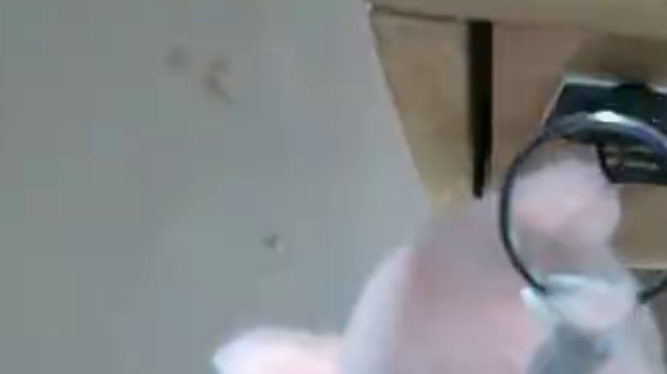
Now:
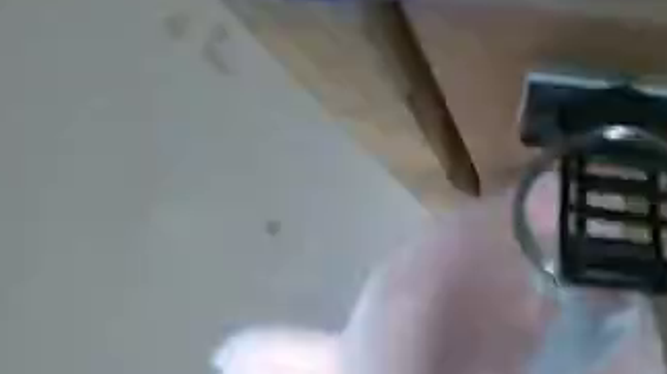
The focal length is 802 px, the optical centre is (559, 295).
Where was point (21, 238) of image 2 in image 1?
[27, 254]
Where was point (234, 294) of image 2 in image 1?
[234, 302]
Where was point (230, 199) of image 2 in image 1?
[229, 214]
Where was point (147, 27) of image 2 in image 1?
[149, 55]
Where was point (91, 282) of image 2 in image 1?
[96, 293]
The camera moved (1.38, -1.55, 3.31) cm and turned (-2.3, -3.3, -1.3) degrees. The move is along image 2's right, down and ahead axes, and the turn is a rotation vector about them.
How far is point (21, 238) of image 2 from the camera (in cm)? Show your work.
Same point in image 1: (27, 254)
Lens distortion: too large to triangulate
Depth ≈ 38.0 cm
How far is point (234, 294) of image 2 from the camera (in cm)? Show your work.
Same point in image 1: (234, 302)
Lens distortion: small
Without the rotation = (234, 302) rotated by (2.3, 3.3, 1.3) degrees = (287, 263)
Parallax in x = 287 - 234 = 53 px
Pixels from centre = 287 - 559 = -272 px
Depth = (focal length · move right - pixels from centre · move ahead) / parallax = (802 · 1.38 - (-272) · 3.31) / 53 = (1106.76 - (-900.32)) / 53 = 2007.08 / 53 = 37.9 cm
